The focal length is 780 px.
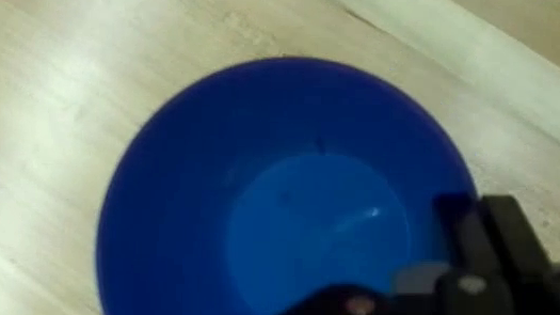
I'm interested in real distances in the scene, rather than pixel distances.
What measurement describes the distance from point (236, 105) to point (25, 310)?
0.204 meters

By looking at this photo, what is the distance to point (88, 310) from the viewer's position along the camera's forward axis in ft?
1.120

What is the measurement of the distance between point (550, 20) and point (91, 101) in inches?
7.96

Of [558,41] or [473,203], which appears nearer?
[473,203]

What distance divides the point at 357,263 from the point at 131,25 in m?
0.197

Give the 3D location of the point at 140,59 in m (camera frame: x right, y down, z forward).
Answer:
(-0.061, -0.043, 0.350)

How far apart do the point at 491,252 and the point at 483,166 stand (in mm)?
195

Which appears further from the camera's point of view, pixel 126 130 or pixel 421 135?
pixel 126 130

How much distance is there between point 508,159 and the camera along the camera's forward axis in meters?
0.324

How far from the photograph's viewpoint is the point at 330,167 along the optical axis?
7.76 inches

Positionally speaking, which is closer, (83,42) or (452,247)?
(452,247)

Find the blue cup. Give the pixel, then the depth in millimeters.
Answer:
(316, 229), 197 millimeters

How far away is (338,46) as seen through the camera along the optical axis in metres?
0.339

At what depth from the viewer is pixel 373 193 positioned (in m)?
0.196

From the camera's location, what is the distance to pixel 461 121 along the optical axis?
0.329m

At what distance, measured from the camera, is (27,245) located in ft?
1.142

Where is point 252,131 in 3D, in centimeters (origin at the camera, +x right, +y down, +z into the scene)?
(-0.6, -0.6, 19.0)

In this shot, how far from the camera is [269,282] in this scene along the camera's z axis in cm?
19.7
